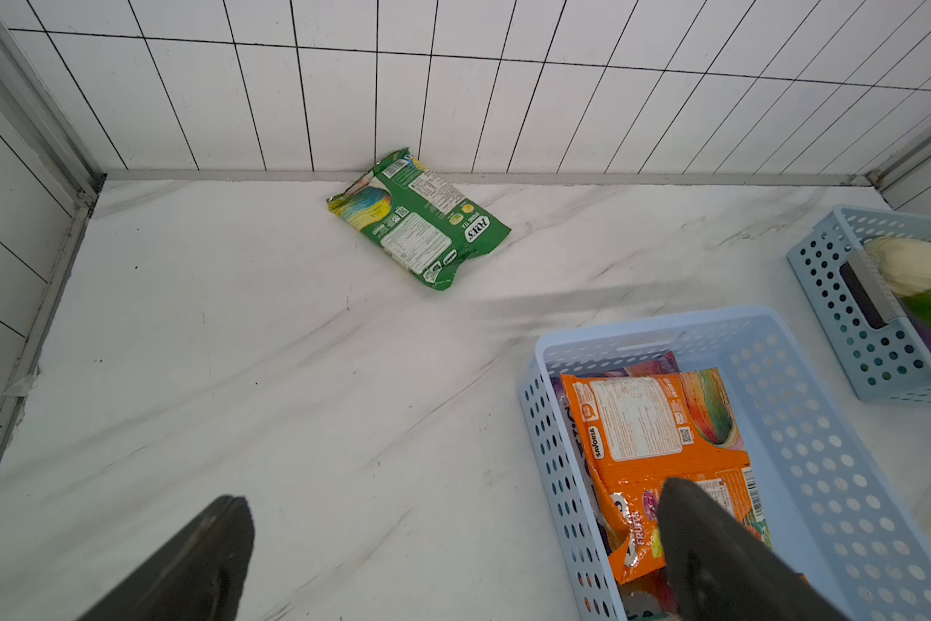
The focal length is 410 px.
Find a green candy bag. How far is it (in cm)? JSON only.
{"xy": [401, 204], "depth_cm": 46.8}
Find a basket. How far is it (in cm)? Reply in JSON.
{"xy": [844, 534], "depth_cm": 33.8}
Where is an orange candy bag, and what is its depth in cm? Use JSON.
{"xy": [655, 425], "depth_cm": 32.2}
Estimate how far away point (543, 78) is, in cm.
45.5
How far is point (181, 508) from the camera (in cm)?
30.7
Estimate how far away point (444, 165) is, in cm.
53.5
